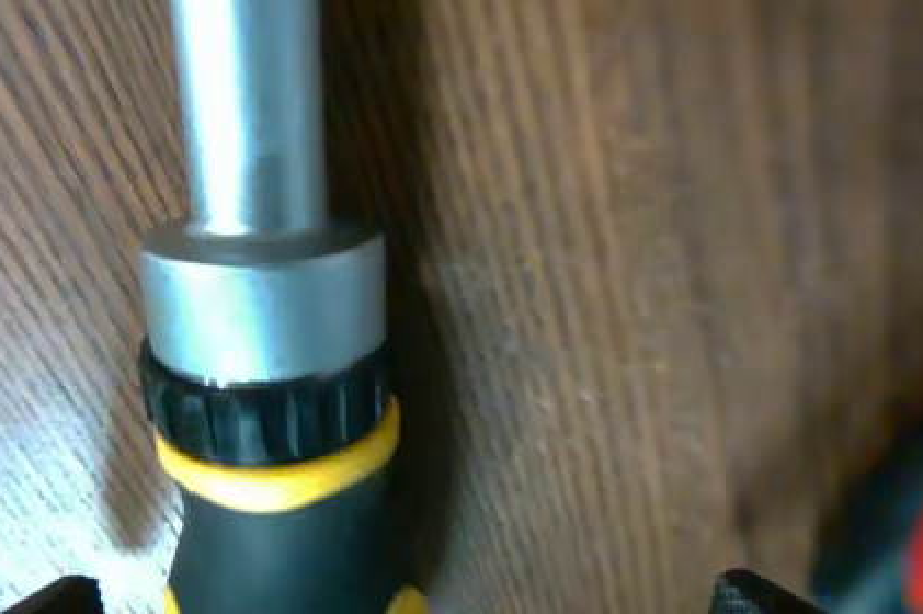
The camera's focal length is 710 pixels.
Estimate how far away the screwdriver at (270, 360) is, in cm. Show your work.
Actual size: about 2.3 cm
Edges: (142, 373), (384, 349)
Size in pixels = sqrt((384 - 142)^2 + (373 - 349)^2) = 243 px
Depth = focal length * actual size / size in pixels = 710 * 2.3 / 243 = 6.7 cm
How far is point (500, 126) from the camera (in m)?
0.074
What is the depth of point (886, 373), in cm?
9.1
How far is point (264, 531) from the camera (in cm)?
6.8
